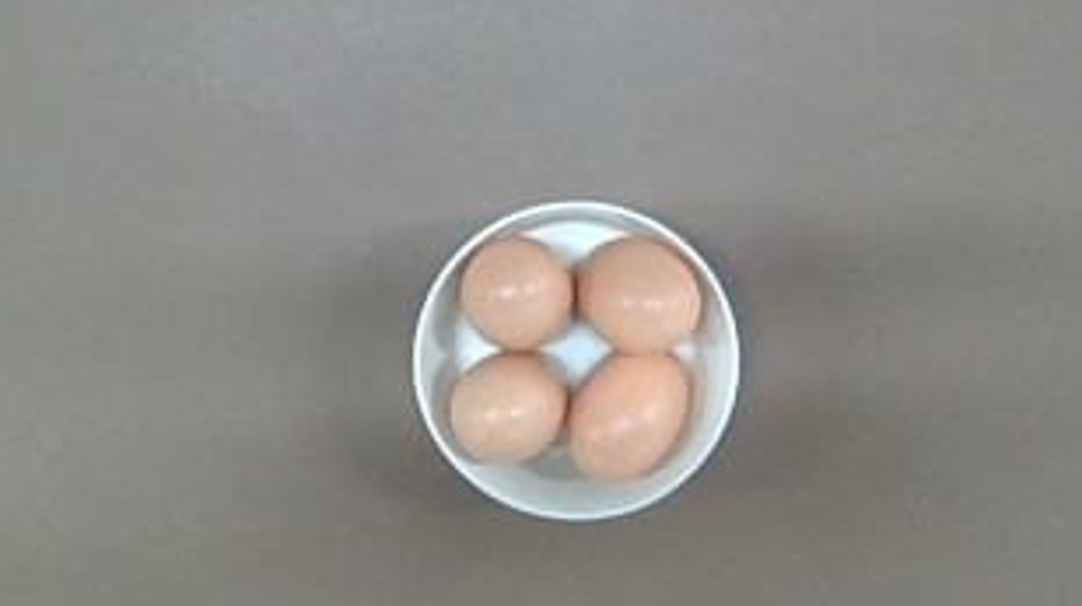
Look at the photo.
<question>Between the white bowl at (x=555, y=488) and the top egg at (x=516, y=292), which one has the shorter length in reality?</question>
<answer>top egg</answer>
<question>If the white bowl at (x=555, y=488) is your reference, is the top egg up or down in this image?</question>
<answer>up</answer>
